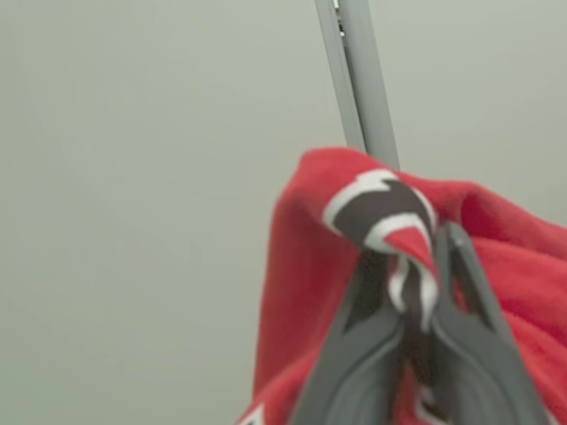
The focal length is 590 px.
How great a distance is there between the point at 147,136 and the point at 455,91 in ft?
1.425

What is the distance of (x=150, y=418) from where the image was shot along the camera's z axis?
26.69 inches

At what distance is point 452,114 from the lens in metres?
0.831

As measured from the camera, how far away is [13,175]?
61.1 centimetres

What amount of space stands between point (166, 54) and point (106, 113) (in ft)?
0.287

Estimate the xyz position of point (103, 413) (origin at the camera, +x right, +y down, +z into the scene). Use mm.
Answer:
(-177, 205, 658)

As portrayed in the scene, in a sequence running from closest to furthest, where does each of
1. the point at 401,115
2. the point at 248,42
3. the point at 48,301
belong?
1. the point at 48,301
2. the point at 248,42
3. the point at 401,115

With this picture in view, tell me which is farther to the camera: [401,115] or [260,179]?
[401,115]

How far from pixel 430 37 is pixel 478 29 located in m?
0.096

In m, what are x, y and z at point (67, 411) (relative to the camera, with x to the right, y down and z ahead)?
(-0.205, 0.196, 0.643)

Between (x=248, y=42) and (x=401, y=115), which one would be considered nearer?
(x=248, y=42)

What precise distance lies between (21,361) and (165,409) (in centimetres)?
15.1

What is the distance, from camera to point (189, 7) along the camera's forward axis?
2.184 feet

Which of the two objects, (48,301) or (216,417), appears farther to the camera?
(216,417)

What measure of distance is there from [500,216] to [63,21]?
0.587 metres

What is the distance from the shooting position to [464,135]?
0.841 m

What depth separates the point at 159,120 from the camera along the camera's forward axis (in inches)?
26.04

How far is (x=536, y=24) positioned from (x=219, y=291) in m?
0.650

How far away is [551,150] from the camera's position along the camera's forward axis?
930 mm

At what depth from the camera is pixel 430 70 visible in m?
0.807

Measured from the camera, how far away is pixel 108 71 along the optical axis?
638mm

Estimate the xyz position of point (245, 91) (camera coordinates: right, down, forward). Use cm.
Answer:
(-3.9, -13.8, 69.8)

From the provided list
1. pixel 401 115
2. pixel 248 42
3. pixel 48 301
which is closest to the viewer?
pixel 48 301
